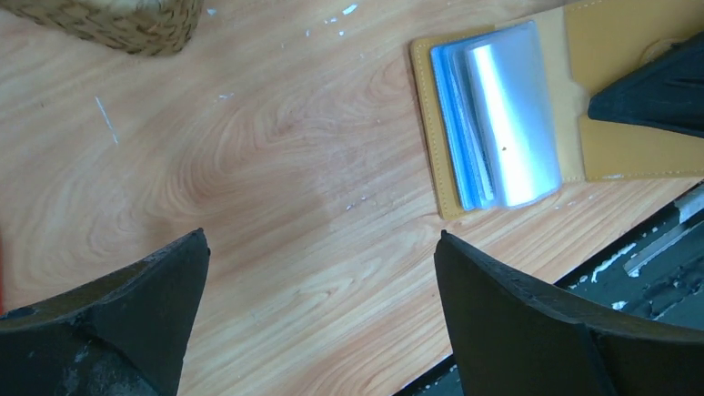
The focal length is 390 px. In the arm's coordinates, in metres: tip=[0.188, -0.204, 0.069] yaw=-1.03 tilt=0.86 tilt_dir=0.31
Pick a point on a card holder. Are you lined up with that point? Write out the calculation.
Card holder: at (624, 150)
Spot straight below the gripper: (292, 220)
Offset right in the image ≈ 0.180 m
Offset up in the image ≈ 0.040 m
Image right, in the arm's axes = (cos(yaw), sin(yaw)) = (cos(-1.03), sin(-1.03)) = (0.515, -0.857)
Image up, in the arm's axes = (-sin(yaw), cos(yaw)) = (0.857, 0.515)
Move = offset right · image right + offset up · image up = 0.180 · (0.515, -0.857) + 0.040 · (0.857, 0.515) = (0.127, -0.134) m
Goal = tip + move = (0.188, -0.204) + (0.127, -0.134) = (0.315, -0.338) m
Distance to move = √(0.127² + (-0.134)²) = 0.185 m
Lined up (within 0.02 m)? 0.185 ≥ 0.02, so no
